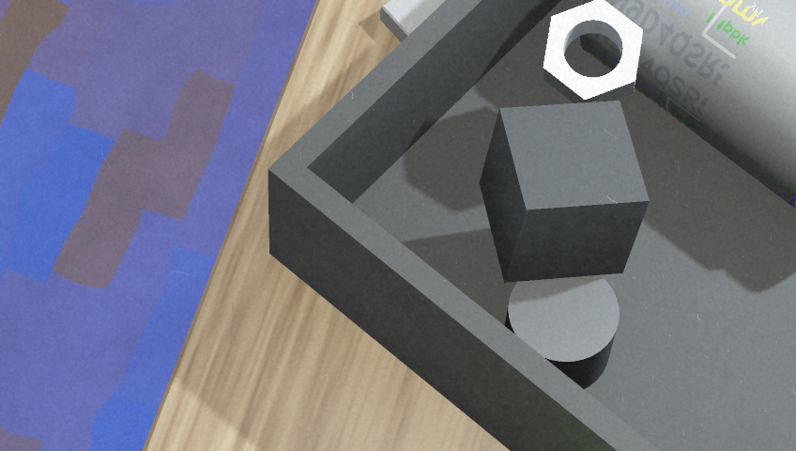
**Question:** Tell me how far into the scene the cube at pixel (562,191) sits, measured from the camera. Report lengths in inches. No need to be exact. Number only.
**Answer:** 38

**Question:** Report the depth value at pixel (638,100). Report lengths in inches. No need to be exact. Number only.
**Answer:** 43

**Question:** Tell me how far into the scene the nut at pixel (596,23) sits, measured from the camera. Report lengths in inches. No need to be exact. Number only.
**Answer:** 40

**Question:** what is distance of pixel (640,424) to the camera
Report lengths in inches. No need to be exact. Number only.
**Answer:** 40

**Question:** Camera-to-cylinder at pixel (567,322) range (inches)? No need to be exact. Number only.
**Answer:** 39

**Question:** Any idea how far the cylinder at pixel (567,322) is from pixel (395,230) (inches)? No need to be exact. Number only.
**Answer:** 4

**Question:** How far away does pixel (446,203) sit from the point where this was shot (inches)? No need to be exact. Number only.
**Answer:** 42

